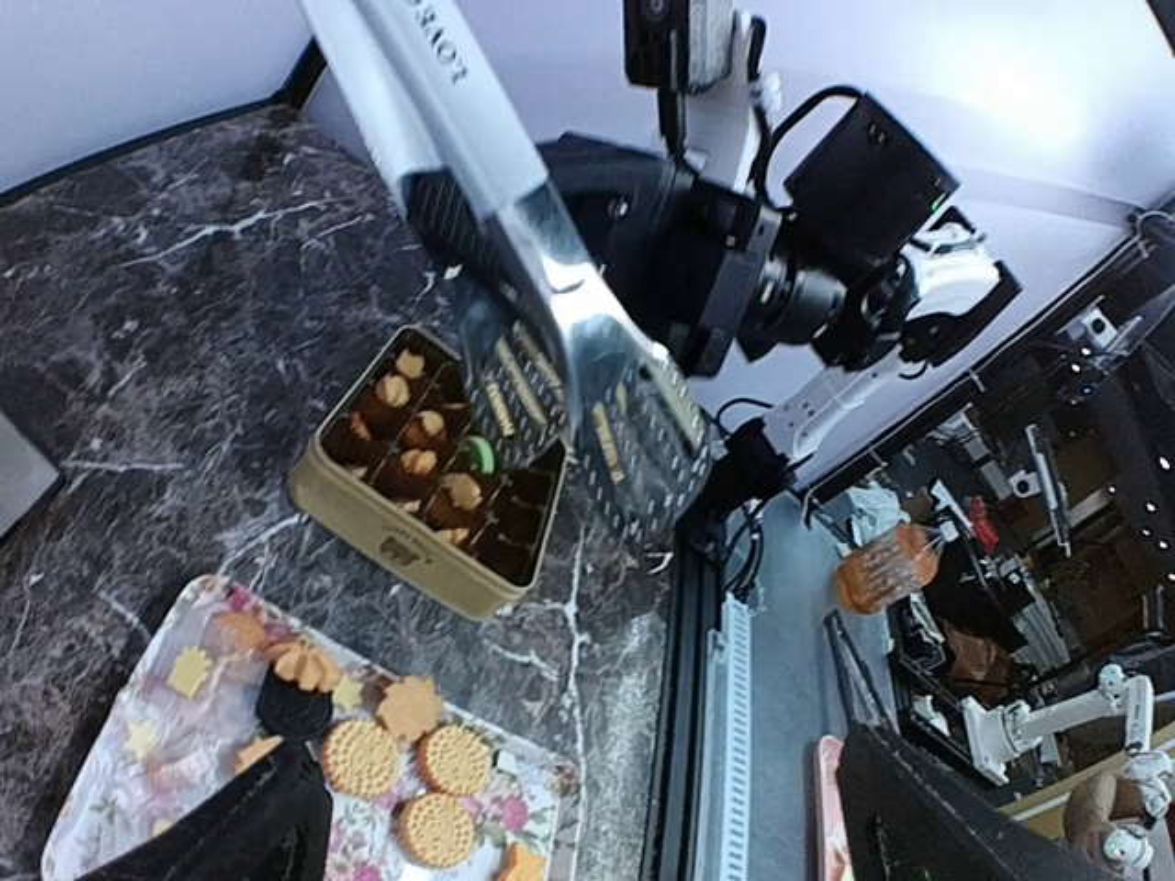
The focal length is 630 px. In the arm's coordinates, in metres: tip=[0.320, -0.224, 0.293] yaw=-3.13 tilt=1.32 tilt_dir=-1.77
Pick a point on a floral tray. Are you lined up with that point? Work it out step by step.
Floral tray: pixel (166, 747)
Where the gripper would land if lowered vertically: (236, 865)
Error right in the picture ≈ -0.052 m
Error up in the picture ≈ 0.048 m
Picture right, in the arm's axes = (cos(yaw), sin(yaw)) = (cos(-3.13), sin(-3.13)) = (-1.000, -0.012)
Picture up, in the arm's axes = (-sin(yaw), cos(yaw)) = (0.012, -1.000)
Move = error right · picture right + error up · picture up = -0.052 · (-1.000, -0.012) + 0.048 · (0.012, -1.000) = (0.053, -0.047) m
New position = tip + move = (0.320, -0.224) + (0.053, -0.047) = (0.373, -0.271) m
Length of the move = √(0.053² + (-0.047)²) = 0.071 m
Lined up (within 0.02 m)? 0.071 ≥ 0.02, so no
